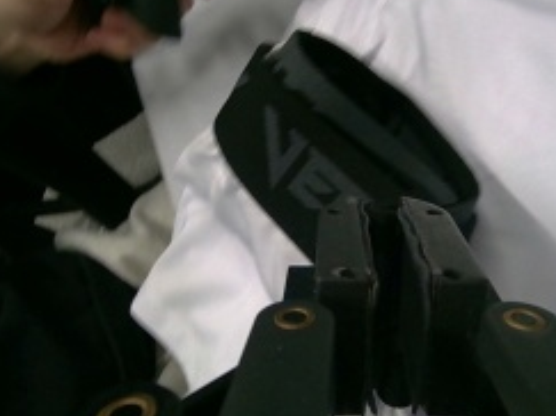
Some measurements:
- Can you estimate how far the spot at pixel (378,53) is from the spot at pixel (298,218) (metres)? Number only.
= 0.085
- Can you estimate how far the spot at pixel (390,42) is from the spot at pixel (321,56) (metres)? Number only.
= 0.034
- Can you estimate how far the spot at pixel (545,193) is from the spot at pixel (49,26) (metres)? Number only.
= 0.275
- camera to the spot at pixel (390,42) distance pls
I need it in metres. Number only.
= 0.196
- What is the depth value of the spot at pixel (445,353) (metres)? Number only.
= 0.074
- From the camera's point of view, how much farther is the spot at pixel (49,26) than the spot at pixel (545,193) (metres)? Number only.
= 0.141
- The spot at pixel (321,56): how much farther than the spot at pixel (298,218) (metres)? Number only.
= 0.026
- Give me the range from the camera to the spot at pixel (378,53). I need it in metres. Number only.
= 0.197
